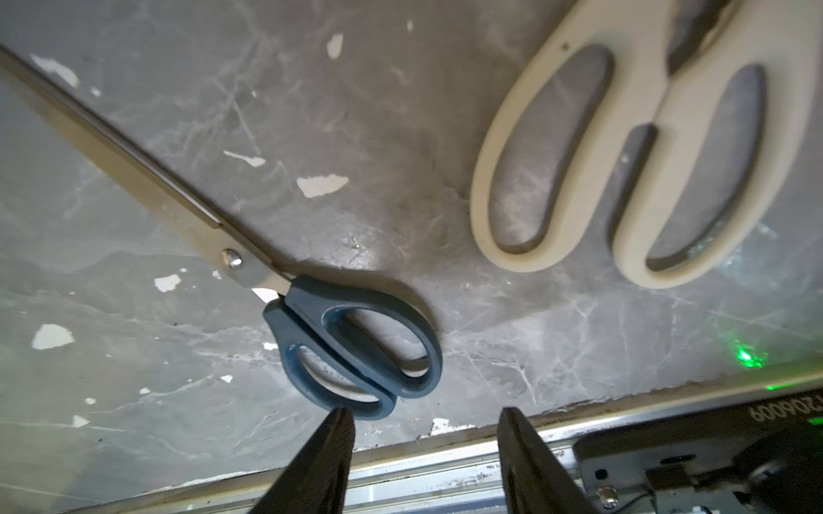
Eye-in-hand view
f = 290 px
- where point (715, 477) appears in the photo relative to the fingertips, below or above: below
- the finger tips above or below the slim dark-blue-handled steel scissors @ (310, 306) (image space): below
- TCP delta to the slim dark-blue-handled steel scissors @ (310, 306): 42 mm to the left, 22 mm up, 29 mm forward
